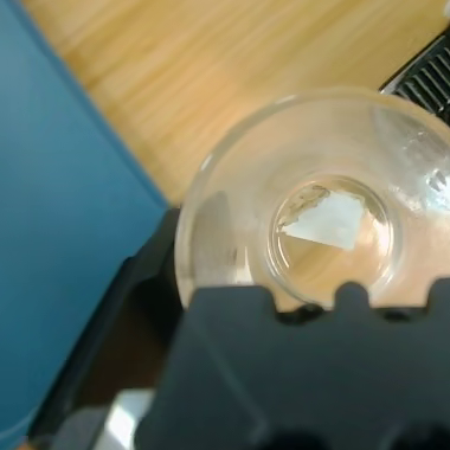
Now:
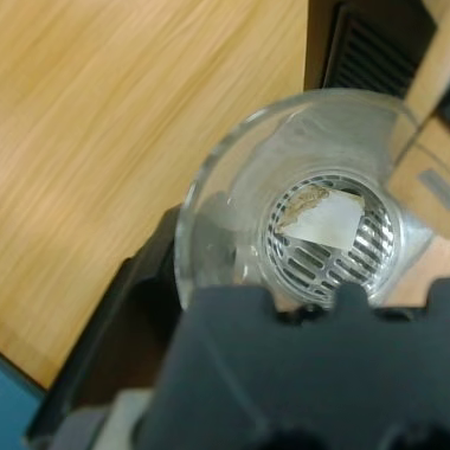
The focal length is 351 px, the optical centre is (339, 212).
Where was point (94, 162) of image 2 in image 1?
[256, 46]
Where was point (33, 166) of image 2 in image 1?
[208, 37]
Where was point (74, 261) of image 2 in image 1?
[224, 121]
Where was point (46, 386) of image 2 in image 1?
hidden
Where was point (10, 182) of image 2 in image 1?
[186, 45]
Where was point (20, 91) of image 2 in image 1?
out of view
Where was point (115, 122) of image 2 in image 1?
[279, 18]
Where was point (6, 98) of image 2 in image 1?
out of view
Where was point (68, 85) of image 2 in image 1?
out of view
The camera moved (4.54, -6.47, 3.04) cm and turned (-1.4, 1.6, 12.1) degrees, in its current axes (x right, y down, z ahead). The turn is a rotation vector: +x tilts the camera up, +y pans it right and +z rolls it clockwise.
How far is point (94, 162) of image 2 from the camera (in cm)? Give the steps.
In image 1: (256, 46)
Lens distortion: small
Without the rotation = (256, 46) rotated by (1.4, -1.6, -12.1) degrees = (210, 57)
Disparity in x = 210 - 94 = 116 px
Pixels from centre = 210 - 339 = -129 px
Depth = (focal length · move right - pixels from centre · move ahead) / disparity = (351 · 4.54 - (-129) · 3.04) / 116 = (1593.54 - (-392.16)) / 116 = 1985.7 / 116 = 17.1 cm
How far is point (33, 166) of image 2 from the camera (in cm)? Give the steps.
In image 1: (208, 37)
Lens distortion: small
Without the rotation = (208, 37) rotated by (1.4, -1.6, -12.1) degrees = (159, 57)
Disparity in x = 159 - 33 = 126 px
Pixels from centre = 159 - 339 = -180 px
Depth = (focal length · move right - pixels from centre · move ahead) / disparity = (351 · 4.54 - (-180) · 3.04) / 126 = (1593.54 - (-547.2)) / 126 = 2140.74 / 126 = 17.0 cm
